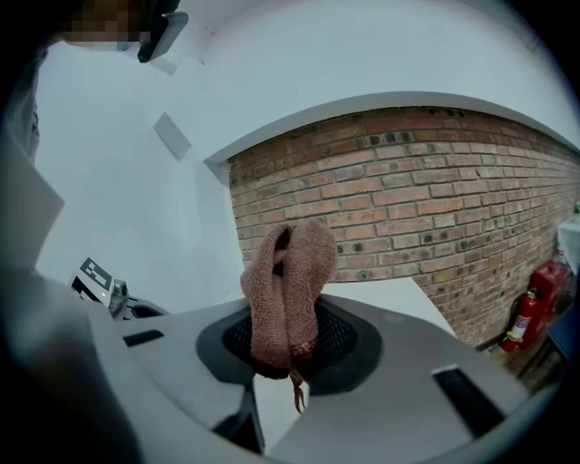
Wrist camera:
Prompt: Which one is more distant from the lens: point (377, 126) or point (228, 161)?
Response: point (228, 161)

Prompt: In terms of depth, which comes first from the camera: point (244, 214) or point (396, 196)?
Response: point (396, 196)

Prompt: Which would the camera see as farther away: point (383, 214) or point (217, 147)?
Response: point (217, 147)

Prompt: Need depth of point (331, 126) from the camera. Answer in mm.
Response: 515

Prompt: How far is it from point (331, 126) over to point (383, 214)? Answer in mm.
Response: 438

